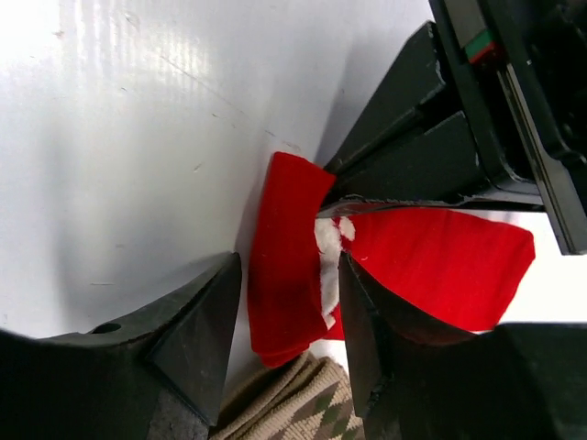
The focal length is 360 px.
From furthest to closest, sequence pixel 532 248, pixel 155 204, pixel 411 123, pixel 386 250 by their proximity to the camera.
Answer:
pixel 532 248
pixel 386 250
pixel 155 204
pixel 411 123

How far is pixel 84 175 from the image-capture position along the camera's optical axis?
4.52 inches

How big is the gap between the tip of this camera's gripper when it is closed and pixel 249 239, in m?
0.019

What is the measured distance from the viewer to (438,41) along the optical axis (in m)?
0.096

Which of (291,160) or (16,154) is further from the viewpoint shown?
(291,160)

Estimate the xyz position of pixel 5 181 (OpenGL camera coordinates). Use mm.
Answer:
(-87, 11, -105)

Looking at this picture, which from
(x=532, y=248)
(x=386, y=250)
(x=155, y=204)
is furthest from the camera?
(x=532, y=248)

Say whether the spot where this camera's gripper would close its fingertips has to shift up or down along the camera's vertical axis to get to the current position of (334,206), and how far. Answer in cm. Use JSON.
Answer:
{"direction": "up", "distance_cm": 2.3}

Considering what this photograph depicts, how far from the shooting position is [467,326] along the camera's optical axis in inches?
9.09

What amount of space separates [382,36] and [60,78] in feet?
0.406

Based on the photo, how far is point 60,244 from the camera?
11.7 centimetres

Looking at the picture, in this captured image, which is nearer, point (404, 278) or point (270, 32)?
point (270, 32)

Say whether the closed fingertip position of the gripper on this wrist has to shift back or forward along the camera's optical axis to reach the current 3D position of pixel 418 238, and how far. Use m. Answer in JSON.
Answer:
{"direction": "forward", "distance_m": 0.035}

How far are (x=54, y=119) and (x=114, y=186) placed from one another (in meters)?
0.026

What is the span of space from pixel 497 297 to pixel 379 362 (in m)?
0.212

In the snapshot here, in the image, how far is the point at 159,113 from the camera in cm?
12.0

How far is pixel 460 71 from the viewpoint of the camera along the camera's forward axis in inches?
3.46

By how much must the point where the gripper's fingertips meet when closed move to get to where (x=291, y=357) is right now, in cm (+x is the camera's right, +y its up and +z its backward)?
(0.1, -4.3, -0.8)

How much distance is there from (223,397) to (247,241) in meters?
0.073

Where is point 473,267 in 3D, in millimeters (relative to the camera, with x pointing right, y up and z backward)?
(105, -30, -218)

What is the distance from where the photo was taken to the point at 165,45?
116 millimetres

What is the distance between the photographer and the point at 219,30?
123mm

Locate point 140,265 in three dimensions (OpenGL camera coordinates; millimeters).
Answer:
(-59, -17, -132)

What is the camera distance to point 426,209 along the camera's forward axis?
0.181 m

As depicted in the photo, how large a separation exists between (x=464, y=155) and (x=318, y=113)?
7.8 cm

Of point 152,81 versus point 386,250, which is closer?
point 152,81

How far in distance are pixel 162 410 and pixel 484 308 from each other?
226 mm
